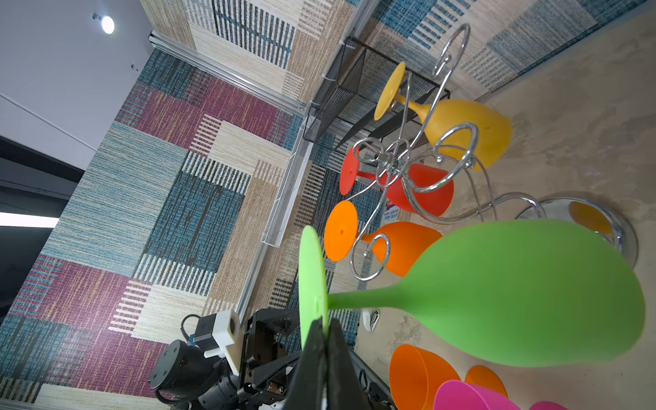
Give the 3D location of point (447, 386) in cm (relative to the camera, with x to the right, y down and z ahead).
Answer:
(15.8, 22.0, 29.5)

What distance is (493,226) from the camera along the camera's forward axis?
11.3cm

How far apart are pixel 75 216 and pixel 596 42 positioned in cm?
124.3

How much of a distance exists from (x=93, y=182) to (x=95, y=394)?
54.4cm

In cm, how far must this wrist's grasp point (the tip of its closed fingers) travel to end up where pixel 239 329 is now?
31.2

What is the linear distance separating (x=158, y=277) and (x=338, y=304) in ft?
2.631

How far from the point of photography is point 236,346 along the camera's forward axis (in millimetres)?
325

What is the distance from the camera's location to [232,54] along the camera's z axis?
74.8cm

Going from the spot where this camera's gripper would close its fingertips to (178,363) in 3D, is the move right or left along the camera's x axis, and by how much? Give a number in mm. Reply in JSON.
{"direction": "left", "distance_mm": 198}

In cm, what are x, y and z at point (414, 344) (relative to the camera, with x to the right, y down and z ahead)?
(21.7, 31.7, 55.4)

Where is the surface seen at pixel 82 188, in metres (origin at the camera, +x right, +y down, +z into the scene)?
(-0.697, -0.039, 0.661)

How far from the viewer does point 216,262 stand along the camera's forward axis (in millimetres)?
757

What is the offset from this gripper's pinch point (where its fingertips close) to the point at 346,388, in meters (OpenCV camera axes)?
(0.005, -0.004, -0.034)

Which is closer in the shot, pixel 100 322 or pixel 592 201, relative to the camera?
pixel 592 201

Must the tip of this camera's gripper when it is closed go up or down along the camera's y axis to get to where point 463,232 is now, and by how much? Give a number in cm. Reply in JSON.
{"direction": "up", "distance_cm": 3.7}

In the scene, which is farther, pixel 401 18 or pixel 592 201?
pixel 401 18

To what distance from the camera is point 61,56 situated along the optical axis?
5.356ft

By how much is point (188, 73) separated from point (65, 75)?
1770 mm

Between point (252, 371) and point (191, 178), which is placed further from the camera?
point (191, 178)

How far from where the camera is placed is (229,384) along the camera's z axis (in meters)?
0.334

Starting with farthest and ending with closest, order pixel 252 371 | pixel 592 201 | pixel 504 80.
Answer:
pixel 504 80 → pixel 592 201 → pixel 252 371

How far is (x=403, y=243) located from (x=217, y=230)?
25.18 inches

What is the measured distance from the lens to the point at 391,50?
0.593 meters

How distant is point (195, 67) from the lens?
81.2 cm

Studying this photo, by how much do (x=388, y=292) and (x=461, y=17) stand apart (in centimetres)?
60.5

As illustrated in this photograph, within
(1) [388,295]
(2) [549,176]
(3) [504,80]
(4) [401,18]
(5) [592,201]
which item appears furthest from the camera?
(3) [504,80]

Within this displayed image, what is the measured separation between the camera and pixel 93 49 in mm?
1846
